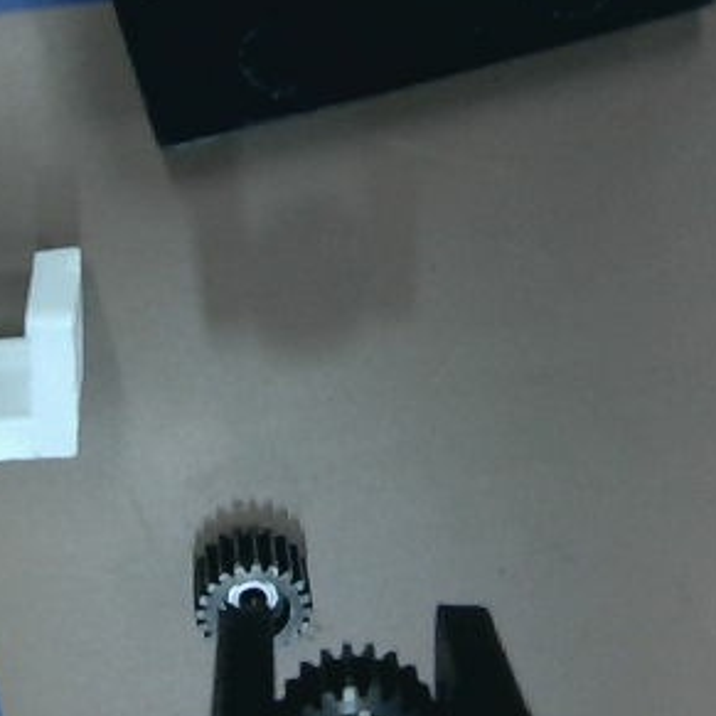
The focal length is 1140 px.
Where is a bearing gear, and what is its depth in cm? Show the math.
Location: (239, 564)
Edge pixels: (195, 585), (306, 585)
Apparent span = 306 - 195 = 111 px
Actual span ~ 2.0 cm
Depth = focal length * actual span / apparent span = 1140 * 2.0 / 111 = 20.5 cm
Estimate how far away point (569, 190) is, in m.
0.192
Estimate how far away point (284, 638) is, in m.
0.215
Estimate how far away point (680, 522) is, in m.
0.218
